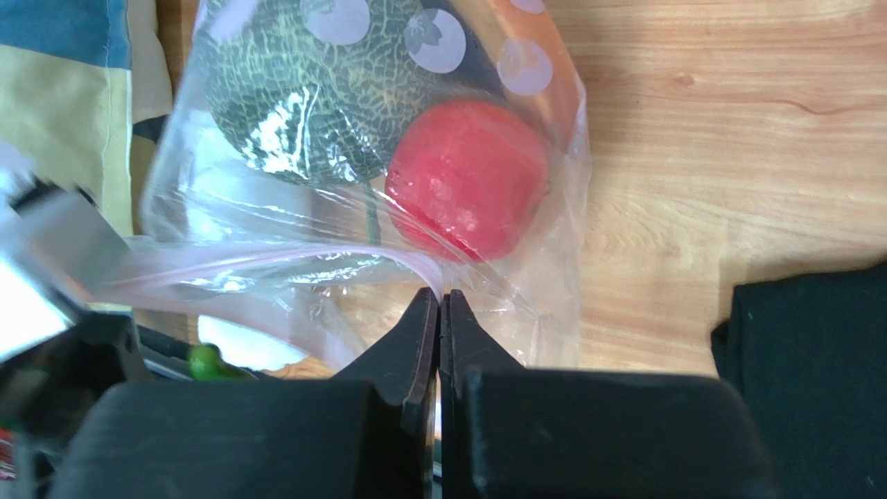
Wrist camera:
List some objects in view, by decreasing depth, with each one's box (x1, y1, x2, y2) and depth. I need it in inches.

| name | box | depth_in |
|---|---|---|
| patchwork cloth | [128, 0, 173, 234] | 14.1 |
| patchwork cloth | [0, 0, 172, 235] | 12.5 |
| black folded cloth | [712, 263, 887, 499] | 8.4 |

